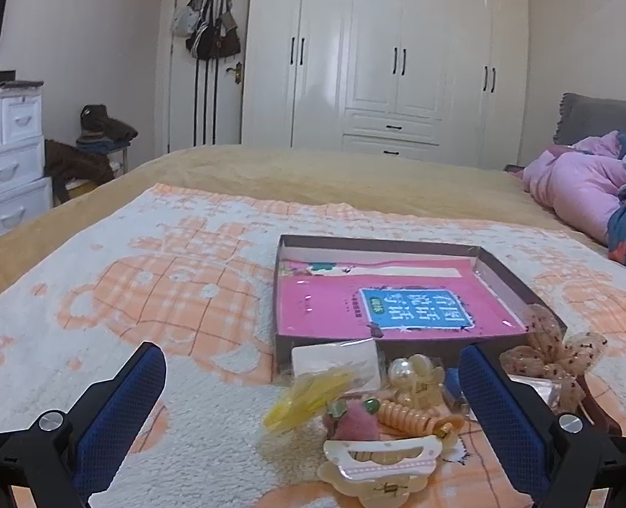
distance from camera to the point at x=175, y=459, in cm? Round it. 19
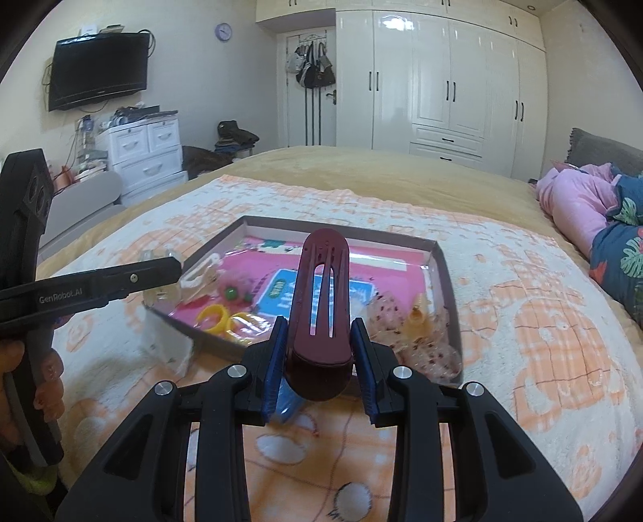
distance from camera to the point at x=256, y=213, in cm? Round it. 49
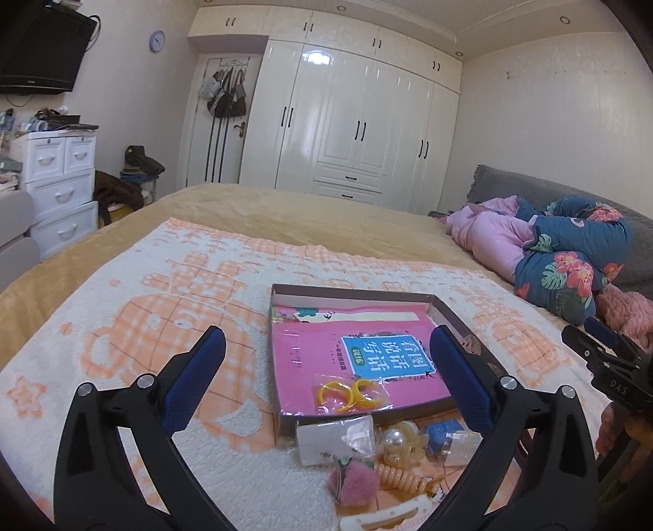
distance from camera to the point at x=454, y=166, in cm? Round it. 257
